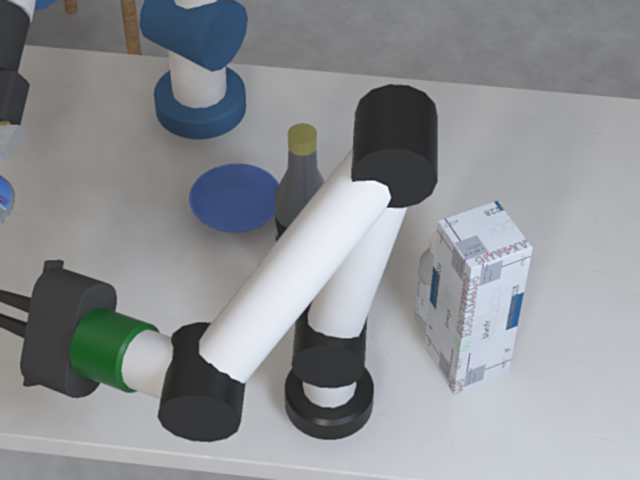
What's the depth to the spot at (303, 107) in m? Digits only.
1.73
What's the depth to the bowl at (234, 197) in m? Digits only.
1.62
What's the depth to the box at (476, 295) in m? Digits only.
1.31
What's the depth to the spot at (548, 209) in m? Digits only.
1.61
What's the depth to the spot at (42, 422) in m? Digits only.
1.41
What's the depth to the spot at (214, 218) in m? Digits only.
1.59
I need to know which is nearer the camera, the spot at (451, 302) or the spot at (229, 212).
spot at (451, 302)
